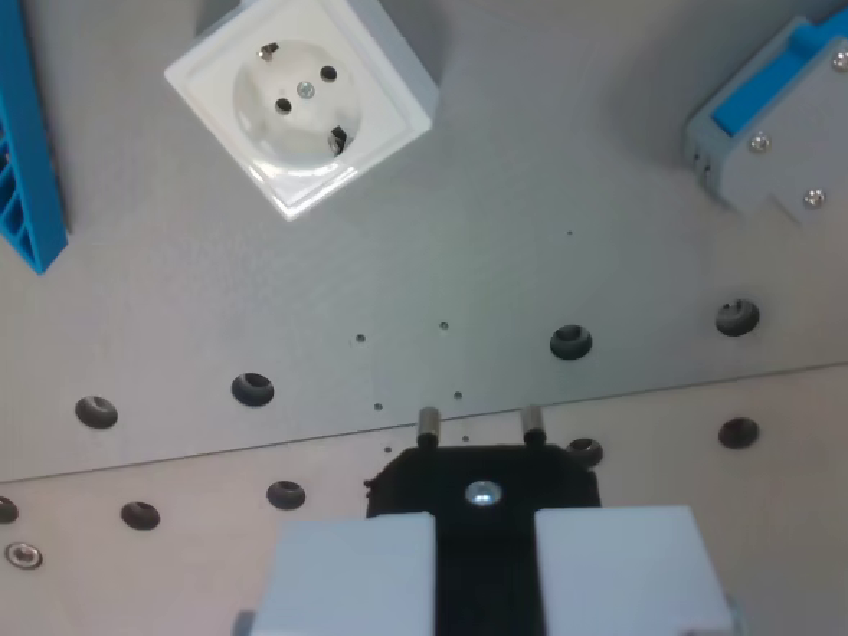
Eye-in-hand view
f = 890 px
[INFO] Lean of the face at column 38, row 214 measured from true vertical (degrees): 5
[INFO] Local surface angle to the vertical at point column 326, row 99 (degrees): 83
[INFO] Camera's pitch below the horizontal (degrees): 60
